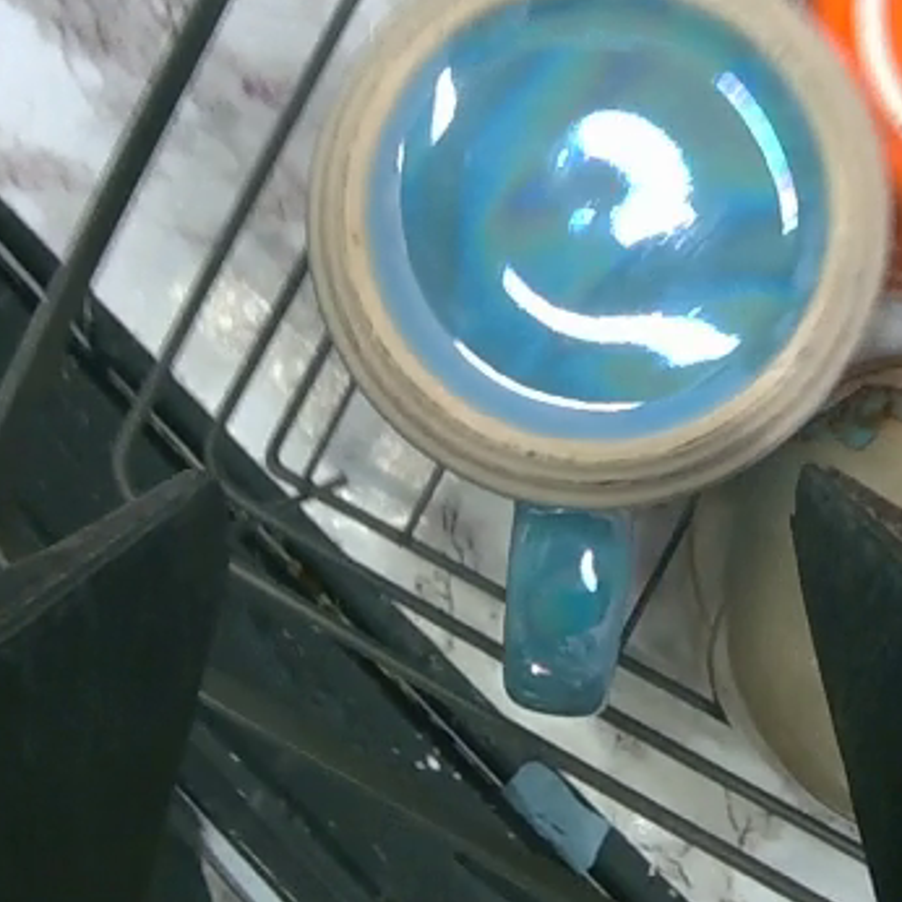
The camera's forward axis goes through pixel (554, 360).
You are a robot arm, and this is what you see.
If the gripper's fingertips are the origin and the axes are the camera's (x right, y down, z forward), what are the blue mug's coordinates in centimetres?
(1.3, -4.3, -0.5)
